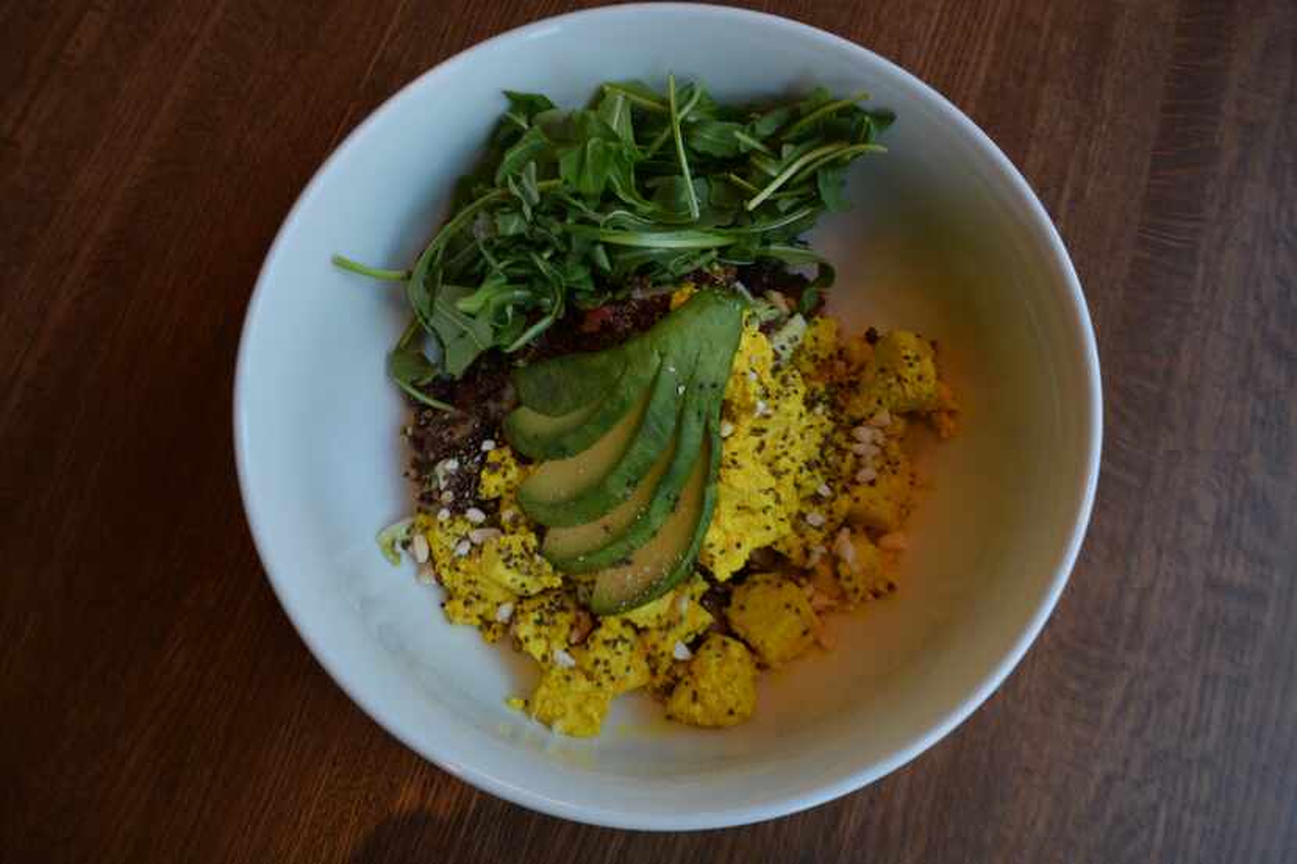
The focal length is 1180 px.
If you stretched a string from the green herb stem at pixel [680, 150] straight to the avocado slice at pixel [664, 544], how long would it be (cm)? Just the number. Answer: 9.8
What does the green herb stem at pixel [680, 150] measure lengthwise (cm)? Just the number. Answer: 3.7
The green leafy greens length (cm)? Just the number. Answer: 14.3
Can the hand, opened 5 centimetres, get around the turmeric tofu chunk at pixel [716, 685]? Answer: yes
depth from camera for the scrambled tofu at pixel [763, 511]
[cm] Just the number. Answer: 30.3
